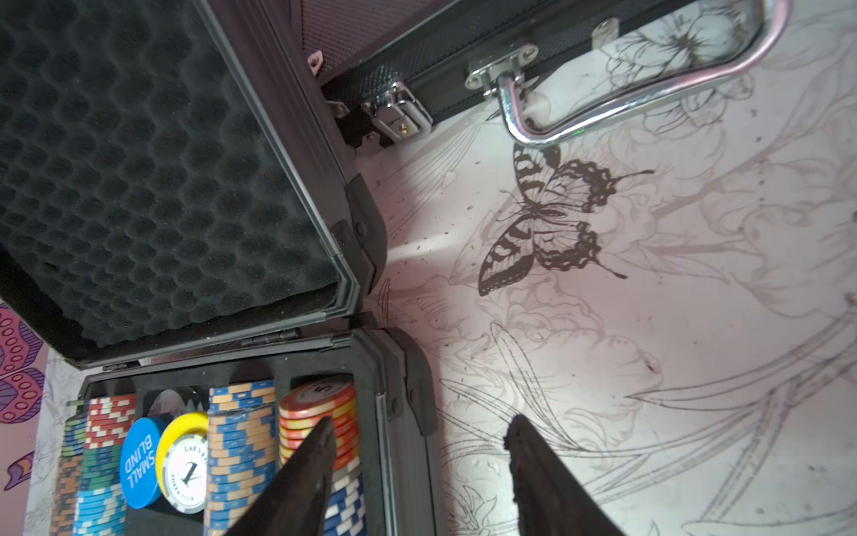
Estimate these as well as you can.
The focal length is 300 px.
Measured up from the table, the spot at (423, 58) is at 4.9 cm.
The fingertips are 6.9 cm off the table.
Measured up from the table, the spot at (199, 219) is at 7.6 cm.
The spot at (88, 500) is 6.6 cm above the table.
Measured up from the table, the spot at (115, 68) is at 11.7 cm.
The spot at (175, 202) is 8.3 cm above the table.
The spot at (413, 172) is 0.0 cm above the table.
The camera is 15.9 cm above the table.
